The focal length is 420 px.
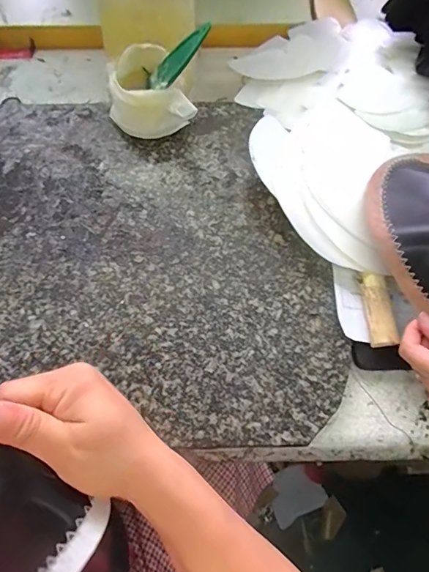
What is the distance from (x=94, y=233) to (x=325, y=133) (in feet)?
0.862

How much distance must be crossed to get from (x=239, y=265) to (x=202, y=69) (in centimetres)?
28.2

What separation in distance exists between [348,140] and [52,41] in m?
0.422

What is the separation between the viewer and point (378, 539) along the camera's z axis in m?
1.010

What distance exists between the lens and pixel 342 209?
16.13 inches

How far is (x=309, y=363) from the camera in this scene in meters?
0.375

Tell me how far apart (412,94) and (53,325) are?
46.1cm

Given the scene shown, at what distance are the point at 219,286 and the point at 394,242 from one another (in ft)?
0.533

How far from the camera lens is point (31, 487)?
8.45 inches

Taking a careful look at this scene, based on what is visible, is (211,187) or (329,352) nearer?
(329,352)

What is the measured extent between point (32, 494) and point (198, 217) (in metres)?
0.294

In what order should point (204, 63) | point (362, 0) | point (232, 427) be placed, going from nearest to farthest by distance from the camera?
point (232, 427), point (204, 63), point (362, 0)

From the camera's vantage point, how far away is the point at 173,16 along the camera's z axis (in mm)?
443

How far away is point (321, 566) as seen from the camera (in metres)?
0.996

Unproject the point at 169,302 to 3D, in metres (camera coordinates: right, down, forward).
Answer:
(-0.043, 0.016, 0.397)

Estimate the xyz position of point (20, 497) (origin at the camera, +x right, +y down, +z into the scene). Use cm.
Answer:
(-10.0, 10.9, 21.5)

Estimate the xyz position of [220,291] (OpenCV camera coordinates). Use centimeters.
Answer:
(0.6, 0.6, 40.1)

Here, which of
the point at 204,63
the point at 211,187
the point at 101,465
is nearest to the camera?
the point at 101,465

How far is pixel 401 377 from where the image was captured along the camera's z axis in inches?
15.31

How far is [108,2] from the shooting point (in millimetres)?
435

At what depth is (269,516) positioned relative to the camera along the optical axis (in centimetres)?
103.0

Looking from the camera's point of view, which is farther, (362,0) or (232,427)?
(362,0)

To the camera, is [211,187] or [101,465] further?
[211,187]
